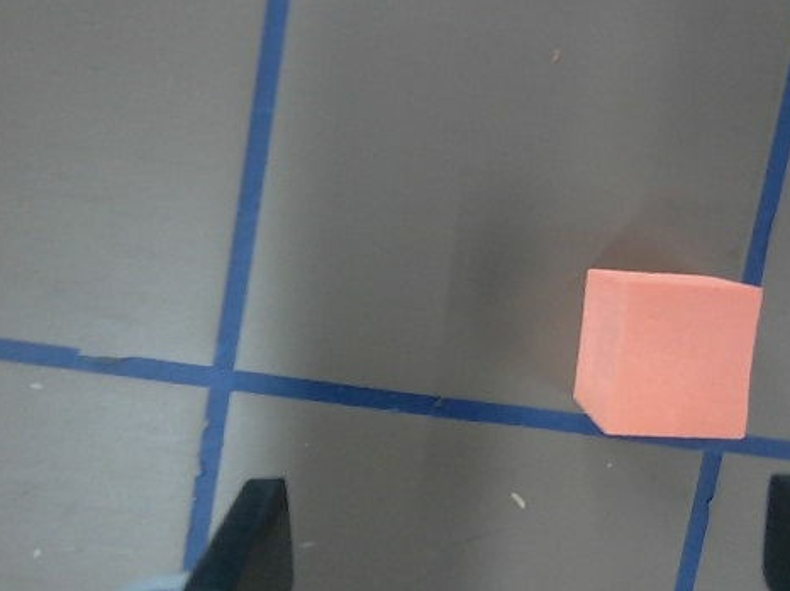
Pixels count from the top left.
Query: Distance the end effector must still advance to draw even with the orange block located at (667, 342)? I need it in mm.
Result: 163 mm
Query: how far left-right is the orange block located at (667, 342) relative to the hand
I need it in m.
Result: Right 0.065 m
